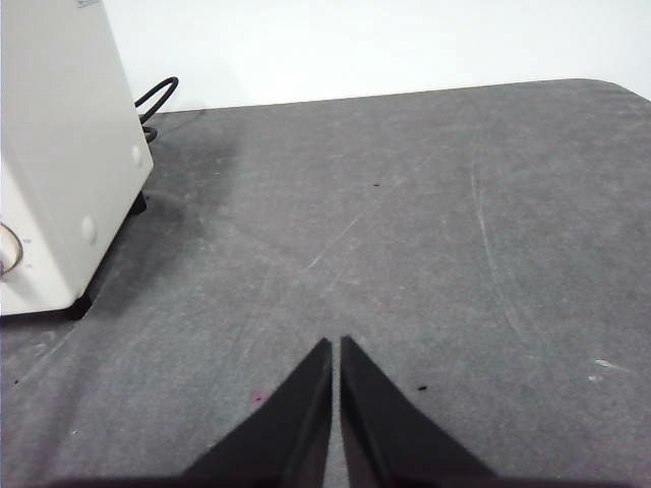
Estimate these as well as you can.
The point at (433,118) lies at roughly 59.5 centimetres from the camera.
Measured from the camera, the closer of the point at (13,358) and the point at (371,403) is the point at (371,403).
The distance separating the point at (13,358) and the point at (276,410) is roughly 28.0 centimetres.
The estimated distance from the point at (371,403) to the point at (415,367) is 18.6 centimetres.
From the viewpoint of this photo, the point at (415,367) is 26.3 centimetres away.
Looking through the camera, the point at (627,435) is about 22.1 centimetres away.
Between the point at (301,331) and the point at (276,410), the one closer to the camera is the point at (276,410).
The segment joining the point at (433,118) and the point at (627,435) has a length of 45.3 centimetres.
